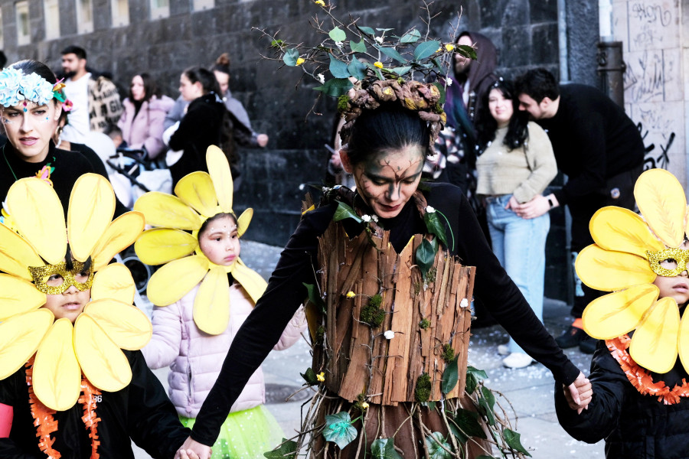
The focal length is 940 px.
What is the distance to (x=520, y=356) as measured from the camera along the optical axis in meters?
6.05

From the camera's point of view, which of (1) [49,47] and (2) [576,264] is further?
(1) [49,47]

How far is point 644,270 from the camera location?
3070mm

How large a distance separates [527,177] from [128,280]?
3.63 metres

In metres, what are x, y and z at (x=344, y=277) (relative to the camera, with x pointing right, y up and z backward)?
(0.00, -0.14, -2.66)

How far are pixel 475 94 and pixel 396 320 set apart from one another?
4207mm

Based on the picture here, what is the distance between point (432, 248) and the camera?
2631mm

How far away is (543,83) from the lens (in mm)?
5996

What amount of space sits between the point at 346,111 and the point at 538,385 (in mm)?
3548

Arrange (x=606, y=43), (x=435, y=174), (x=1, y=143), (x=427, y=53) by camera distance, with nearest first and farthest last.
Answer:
(x=427, y=53), (x=1, y=143), (x=435, y=174), (x=606, y=43)

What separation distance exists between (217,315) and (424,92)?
1643 millimetres

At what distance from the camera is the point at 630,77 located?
293 inches

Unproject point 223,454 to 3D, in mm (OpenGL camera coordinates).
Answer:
(-489, -909, -3770)

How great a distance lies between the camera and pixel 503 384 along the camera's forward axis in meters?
5.70

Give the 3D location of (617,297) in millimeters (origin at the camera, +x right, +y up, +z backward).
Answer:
(889, -223, -3047)

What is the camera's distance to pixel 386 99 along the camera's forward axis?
99.4 inches

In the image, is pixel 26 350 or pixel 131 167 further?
pixel 131 167

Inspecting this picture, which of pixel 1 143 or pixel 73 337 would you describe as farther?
pixel 1 143

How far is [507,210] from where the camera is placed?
6.18m

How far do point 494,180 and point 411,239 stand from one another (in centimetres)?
362

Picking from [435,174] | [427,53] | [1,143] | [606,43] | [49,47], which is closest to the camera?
[427,53]

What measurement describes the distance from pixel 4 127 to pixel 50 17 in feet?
42.6

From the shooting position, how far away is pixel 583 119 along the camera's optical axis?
6.09 meters
